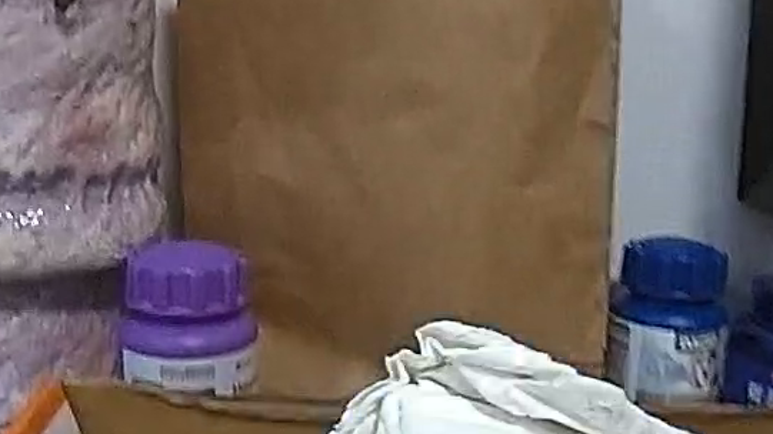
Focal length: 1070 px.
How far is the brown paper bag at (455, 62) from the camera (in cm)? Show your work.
True size ≈ 20.5 cm
Opposite edges: (174, 60), (616, 64)
Apparent size = √((616 − 174)² + (64 − 60)²) = 442 px
Depth = focal length × true size ÷ apparent size = 1070 × 20.5 ÷ 442 = 49.6 cm
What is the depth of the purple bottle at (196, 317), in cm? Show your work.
True size ≈ 5.7 cm
Opposite edges: (125, 311), (255, 322)
Apparent size = √((255 − 125)² + (322 − 311)²) = 130 px
Depth = focal length × true size ÷ apparent size = 1070 × 5.7 ÷ 130 = 46.9 cm
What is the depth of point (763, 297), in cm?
53.1
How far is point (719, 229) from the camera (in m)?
0.564
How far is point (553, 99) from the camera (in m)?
0.465
